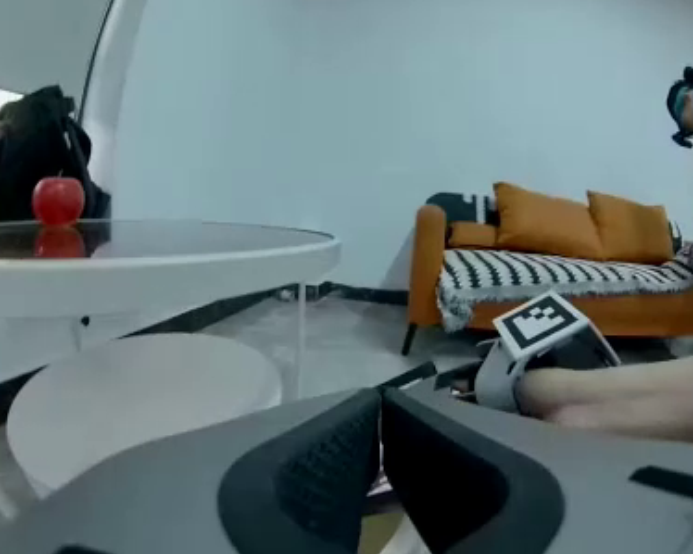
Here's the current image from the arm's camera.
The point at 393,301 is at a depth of 1637 mm.
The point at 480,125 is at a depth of 1312 mm.
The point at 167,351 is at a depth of 549 mm.
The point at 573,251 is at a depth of 1021 mm.
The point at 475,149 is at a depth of 1348 mm.
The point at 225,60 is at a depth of 932 mm.
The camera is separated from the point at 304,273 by 244 mm.
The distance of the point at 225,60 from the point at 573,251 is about 1720 mm.
